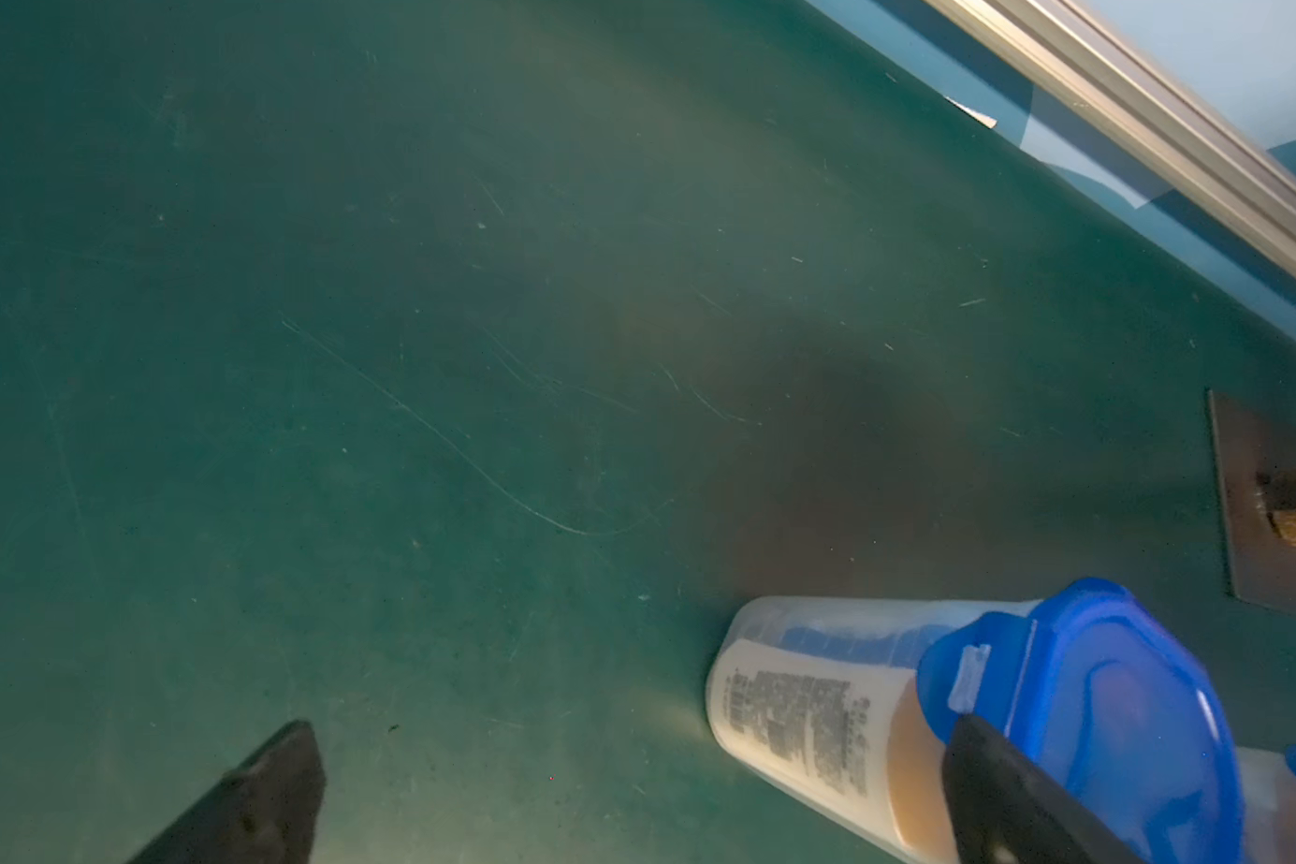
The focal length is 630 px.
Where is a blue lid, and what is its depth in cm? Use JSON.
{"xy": [1096, 693], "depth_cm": 15.1}
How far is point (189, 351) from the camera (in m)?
0.215
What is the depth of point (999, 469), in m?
0.354
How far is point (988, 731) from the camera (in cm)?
8.6
